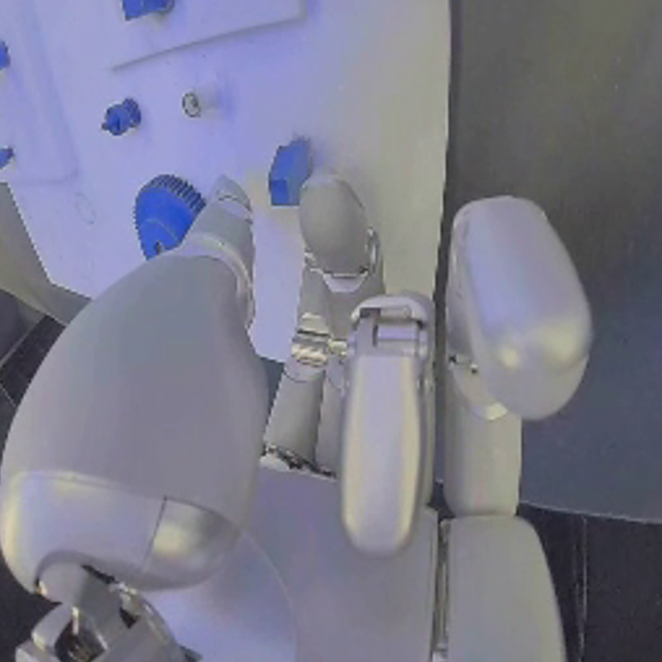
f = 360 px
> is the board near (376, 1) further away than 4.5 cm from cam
Yes.
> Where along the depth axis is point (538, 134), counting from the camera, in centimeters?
Point (538, 134) sits about 11.5 cm away.
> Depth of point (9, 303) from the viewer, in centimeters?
The depth is 95.7 cm.
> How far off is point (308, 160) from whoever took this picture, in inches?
5.4 in from the camera.
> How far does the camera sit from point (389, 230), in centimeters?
The camera is 15.0 cm from point (389, 230).
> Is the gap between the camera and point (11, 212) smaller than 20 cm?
No.
